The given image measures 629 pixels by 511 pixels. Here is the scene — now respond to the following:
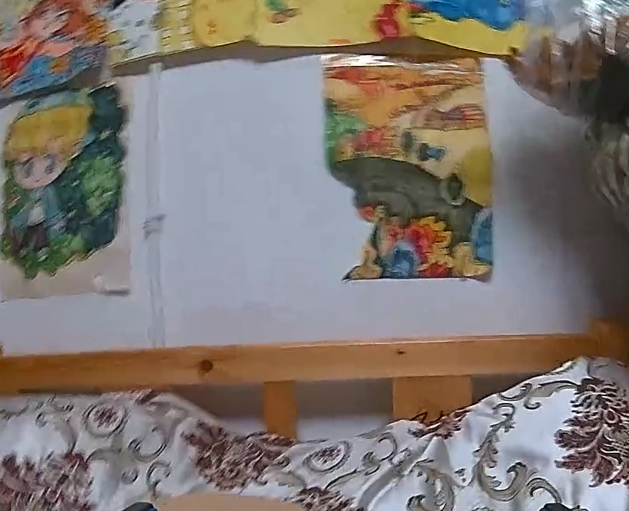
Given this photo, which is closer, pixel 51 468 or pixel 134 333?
pixel 51 468

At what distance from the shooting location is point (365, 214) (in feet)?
2.976

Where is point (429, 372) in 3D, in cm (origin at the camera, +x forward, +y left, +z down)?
(82.0, -17.0, 17.1)

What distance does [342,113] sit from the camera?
914mm

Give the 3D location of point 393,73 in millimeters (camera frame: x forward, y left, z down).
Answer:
(911, -124, -305)

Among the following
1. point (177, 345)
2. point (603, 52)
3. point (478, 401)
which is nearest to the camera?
point (603, 52)

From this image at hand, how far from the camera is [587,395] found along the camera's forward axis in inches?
25.47

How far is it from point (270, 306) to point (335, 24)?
48.4 centimetres

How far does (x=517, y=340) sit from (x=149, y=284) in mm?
594

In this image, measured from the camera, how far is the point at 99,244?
93.2cm

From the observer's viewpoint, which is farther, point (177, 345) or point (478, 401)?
point (177, 345)

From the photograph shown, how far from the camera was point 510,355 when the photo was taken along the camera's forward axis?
811 millimetres

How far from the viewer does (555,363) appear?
803mm

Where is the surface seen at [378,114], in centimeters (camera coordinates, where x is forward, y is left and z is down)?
(91.1, -10.1, -23.2)

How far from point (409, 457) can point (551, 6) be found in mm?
638

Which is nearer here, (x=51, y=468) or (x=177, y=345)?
(x=51, y=468)

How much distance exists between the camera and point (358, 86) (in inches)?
35.99

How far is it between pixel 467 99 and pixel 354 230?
0.953ft

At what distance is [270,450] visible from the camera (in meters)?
0.778

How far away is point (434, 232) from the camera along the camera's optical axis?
2.950 ft

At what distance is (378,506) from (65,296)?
0.646 meters

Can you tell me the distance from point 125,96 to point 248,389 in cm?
54.8

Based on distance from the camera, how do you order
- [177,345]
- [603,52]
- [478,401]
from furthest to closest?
[177,345], [478,401], [603,52]
